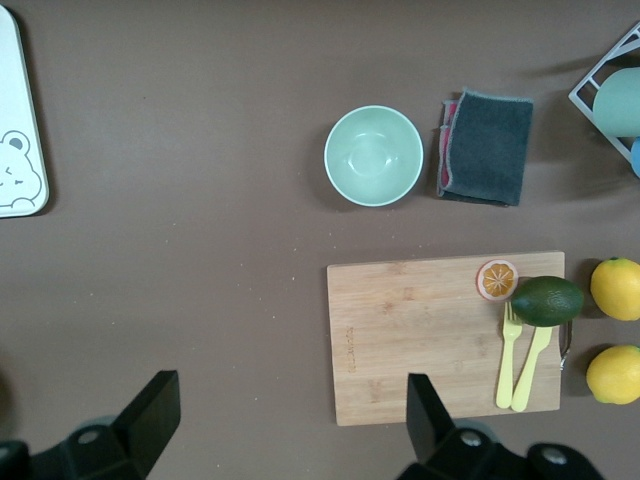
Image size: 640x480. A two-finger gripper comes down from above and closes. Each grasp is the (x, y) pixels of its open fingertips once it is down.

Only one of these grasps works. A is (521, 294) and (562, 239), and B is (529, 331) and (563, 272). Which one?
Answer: B

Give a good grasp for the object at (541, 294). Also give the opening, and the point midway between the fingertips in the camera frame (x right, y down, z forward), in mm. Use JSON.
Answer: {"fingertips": [[523, 326], [562, 272]], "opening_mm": 86, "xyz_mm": [289, 76, 505]}

